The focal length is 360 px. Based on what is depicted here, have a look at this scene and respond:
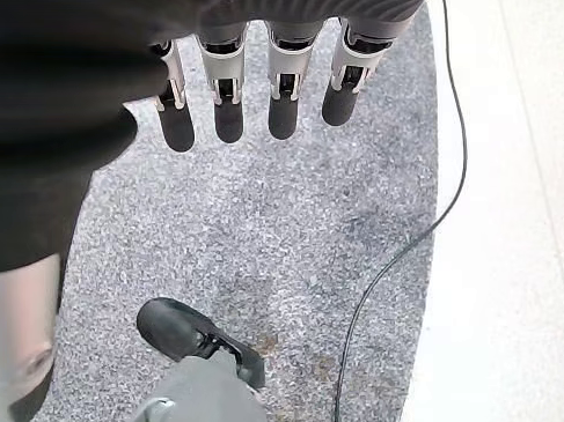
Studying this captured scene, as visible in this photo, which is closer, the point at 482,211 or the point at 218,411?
the point at 218,411

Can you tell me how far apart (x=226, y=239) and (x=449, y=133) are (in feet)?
1.509

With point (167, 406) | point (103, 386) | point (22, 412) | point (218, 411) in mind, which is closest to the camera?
point (22, 412)

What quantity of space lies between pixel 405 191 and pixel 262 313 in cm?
32.7

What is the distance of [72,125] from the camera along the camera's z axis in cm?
5.2

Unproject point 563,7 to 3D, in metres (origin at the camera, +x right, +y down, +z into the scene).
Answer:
(0.639, -0.465, 0.887)

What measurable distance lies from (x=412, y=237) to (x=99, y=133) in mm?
630

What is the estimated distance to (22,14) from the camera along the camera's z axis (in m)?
0.041

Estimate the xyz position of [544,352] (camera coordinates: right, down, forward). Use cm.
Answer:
(42.0, 22.7, 61.9)

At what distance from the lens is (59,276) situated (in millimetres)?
68

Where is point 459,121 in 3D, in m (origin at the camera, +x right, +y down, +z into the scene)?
(0.331, -0.166, 0.720)

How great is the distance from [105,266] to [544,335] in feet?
2.331

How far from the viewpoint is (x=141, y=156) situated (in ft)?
1.944

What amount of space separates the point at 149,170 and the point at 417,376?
0.529 metres

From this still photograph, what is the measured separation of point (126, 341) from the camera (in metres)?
0.508

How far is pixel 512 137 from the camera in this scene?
73.7cm

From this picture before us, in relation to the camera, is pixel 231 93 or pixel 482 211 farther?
pixel 482 211

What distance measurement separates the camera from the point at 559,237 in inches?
27.06

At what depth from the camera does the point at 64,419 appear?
467 mm

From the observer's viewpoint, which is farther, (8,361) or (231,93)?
(231,93)

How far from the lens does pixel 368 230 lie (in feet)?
2.045

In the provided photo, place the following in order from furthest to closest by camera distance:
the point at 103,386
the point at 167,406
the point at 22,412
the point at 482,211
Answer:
the point at 482,211
the point at 103,386
the point at 167,406
the point at 22,412

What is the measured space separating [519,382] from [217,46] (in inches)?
27.16
